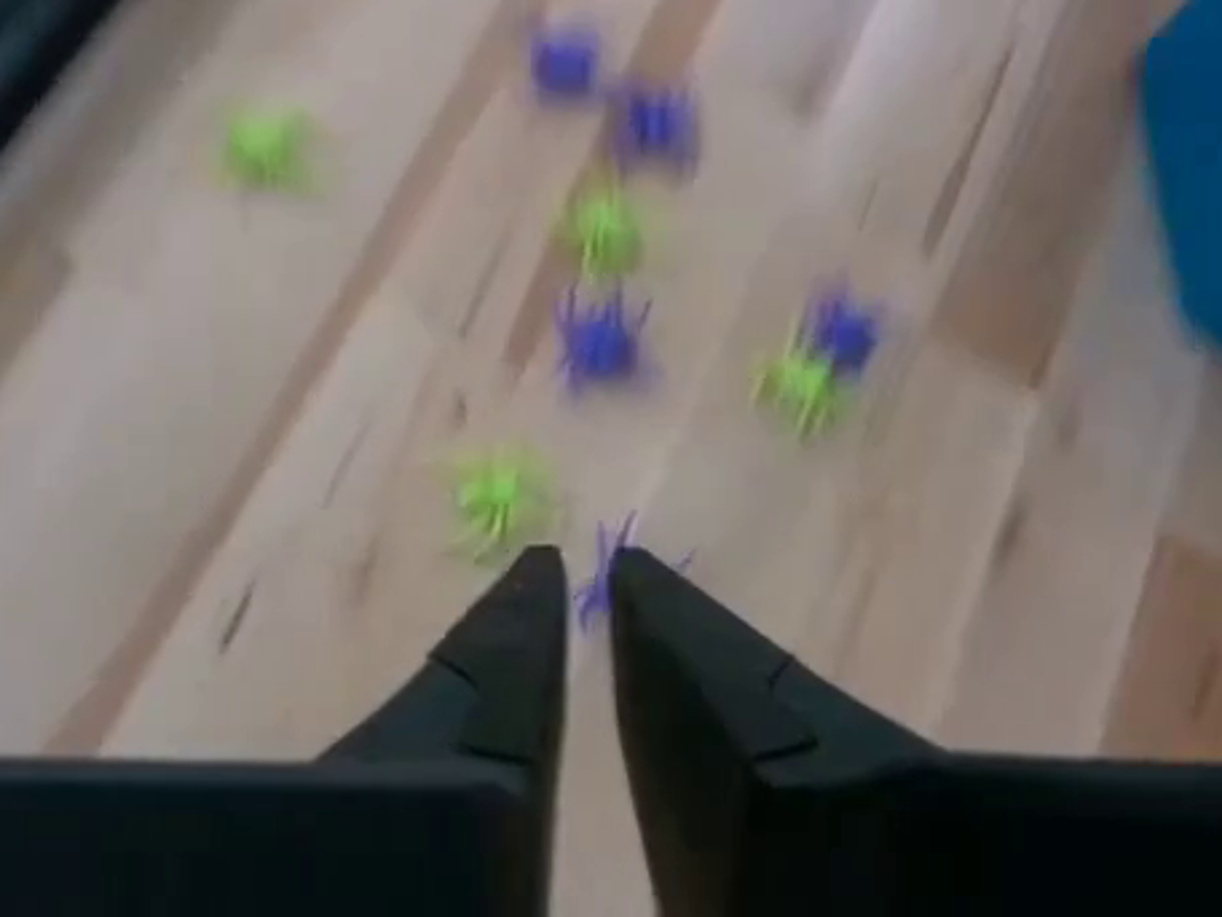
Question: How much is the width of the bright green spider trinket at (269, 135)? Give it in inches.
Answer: 0.8 in.

